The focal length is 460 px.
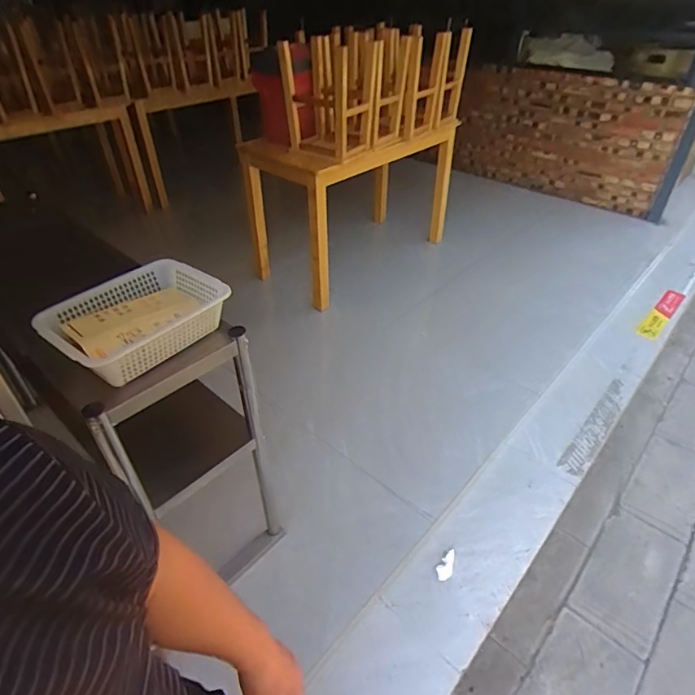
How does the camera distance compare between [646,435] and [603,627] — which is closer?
[603,627]

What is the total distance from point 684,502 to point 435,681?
4.564ft

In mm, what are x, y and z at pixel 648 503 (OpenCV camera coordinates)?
(1278, 662, 1966)

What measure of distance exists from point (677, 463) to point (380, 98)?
7.485 feet

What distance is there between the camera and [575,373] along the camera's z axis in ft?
7.606

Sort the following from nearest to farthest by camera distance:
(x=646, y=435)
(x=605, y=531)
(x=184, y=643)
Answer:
(x=184, y=643), (x=605, y=531), (x=646, y=435)

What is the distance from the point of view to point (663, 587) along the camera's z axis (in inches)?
66.19

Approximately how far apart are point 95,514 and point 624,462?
2403mm

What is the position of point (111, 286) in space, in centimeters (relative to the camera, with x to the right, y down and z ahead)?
(-50.0, -13.0, 97.9)

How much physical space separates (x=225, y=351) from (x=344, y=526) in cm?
104.2

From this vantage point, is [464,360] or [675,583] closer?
[675,583]

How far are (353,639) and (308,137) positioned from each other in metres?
2.164

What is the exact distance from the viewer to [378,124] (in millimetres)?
2455

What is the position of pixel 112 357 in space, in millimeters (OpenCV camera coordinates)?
(-399, 17, 787)

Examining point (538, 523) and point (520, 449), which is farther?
point (520, 449)

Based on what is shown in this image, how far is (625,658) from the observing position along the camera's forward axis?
1.487 meters

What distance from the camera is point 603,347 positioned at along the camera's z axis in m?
2.519

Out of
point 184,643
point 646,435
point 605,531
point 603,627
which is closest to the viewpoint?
point 184,643

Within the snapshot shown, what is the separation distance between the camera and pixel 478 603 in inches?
58.69

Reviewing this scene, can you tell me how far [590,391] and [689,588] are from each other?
875mm

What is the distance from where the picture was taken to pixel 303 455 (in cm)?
200.0

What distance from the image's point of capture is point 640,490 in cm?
201.7

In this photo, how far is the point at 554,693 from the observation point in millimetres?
1393
